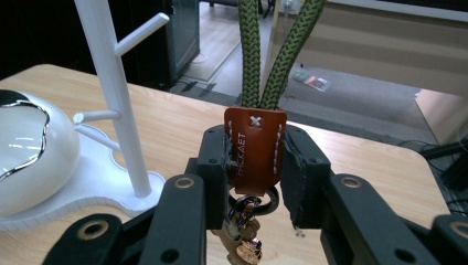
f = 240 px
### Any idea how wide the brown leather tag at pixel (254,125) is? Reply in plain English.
The width across the brown leather tag at pixel (254,125) works out to 0.019 meters.

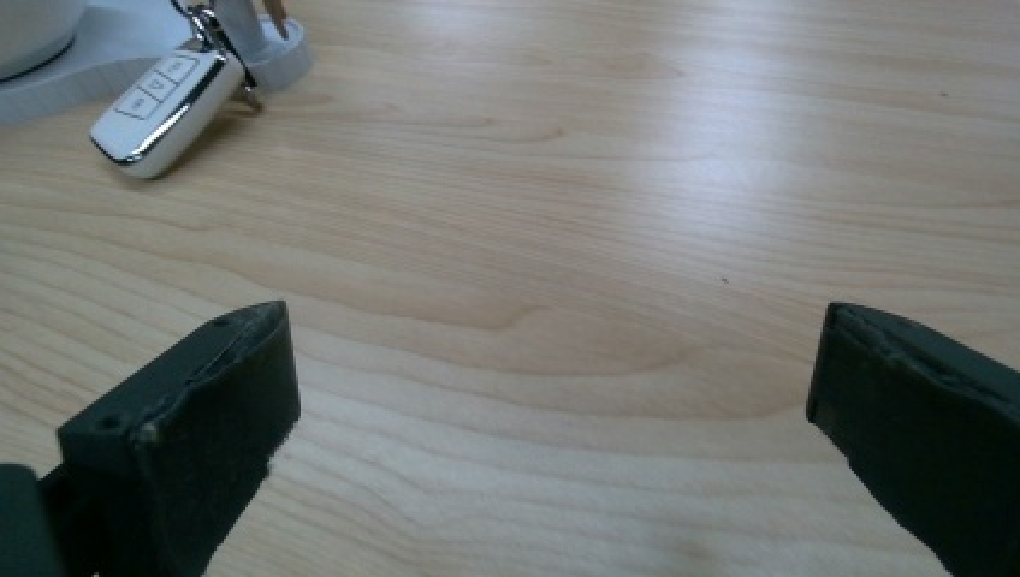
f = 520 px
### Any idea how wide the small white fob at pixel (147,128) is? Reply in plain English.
The width across the small white fob at pixel (147,128) works out to 0.036 meters.

